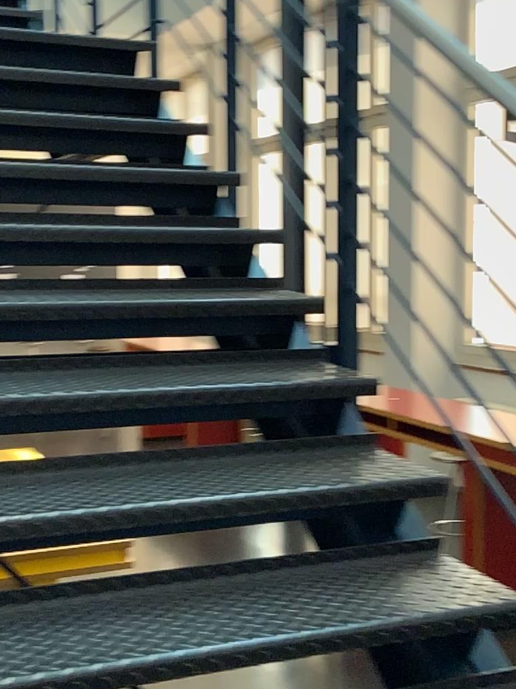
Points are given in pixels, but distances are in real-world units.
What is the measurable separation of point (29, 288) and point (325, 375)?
74 centimetres

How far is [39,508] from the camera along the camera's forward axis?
2.04 meters

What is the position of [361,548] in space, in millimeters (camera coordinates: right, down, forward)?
(213, 421, 2234)

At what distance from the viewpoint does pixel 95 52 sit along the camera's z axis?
4129 mm

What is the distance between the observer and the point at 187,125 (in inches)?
152

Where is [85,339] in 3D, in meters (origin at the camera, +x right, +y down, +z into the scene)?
(-0.39, -0.01, 2.48)

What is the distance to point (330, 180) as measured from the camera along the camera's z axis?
9.65ft

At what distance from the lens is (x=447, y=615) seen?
6.41 feet

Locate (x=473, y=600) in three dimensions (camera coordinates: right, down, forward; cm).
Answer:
(40, 48, 202)

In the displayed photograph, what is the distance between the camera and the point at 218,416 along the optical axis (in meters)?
2.36

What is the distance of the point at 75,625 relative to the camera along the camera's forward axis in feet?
5.85

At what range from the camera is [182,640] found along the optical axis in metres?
1.76

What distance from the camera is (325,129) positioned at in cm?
297
